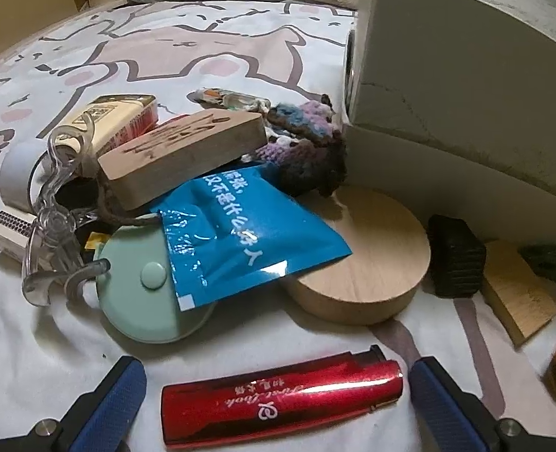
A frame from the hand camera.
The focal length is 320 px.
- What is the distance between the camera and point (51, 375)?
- 8.8 cm
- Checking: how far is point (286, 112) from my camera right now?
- 13.1 cm
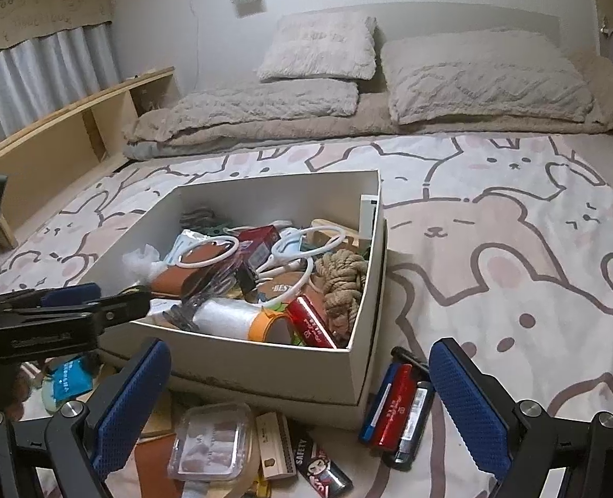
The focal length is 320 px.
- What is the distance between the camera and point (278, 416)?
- 23.8 cm
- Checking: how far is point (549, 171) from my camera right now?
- 51.1 cm
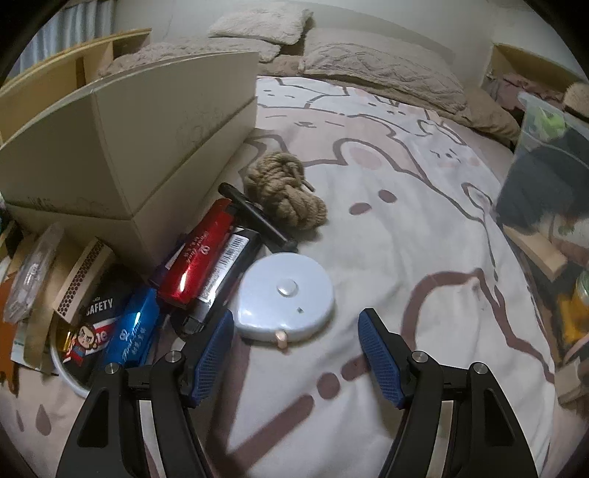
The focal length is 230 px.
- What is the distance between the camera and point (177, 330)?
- 10.8 cm
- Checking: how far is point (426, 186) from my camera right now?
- 23.8 cm
